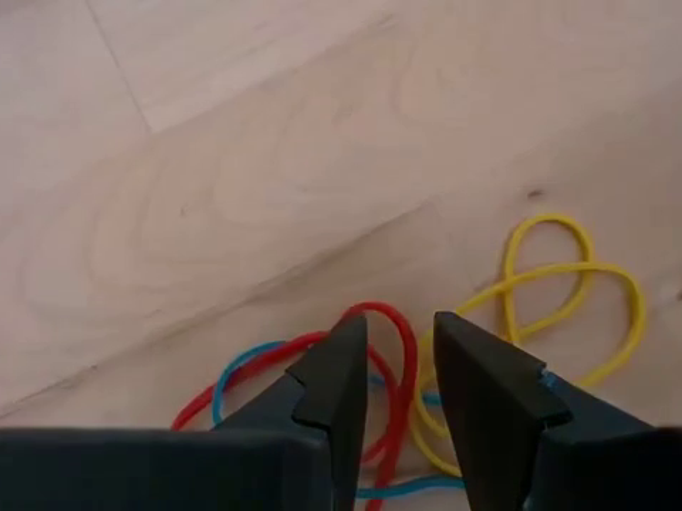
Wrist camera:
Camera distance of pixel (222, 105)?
124 millimeters
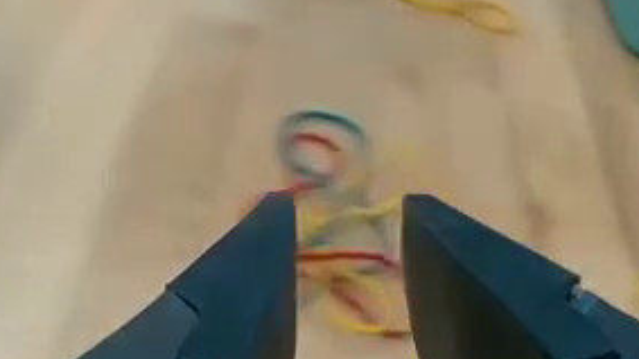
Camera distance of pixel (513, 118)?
395 millimeters
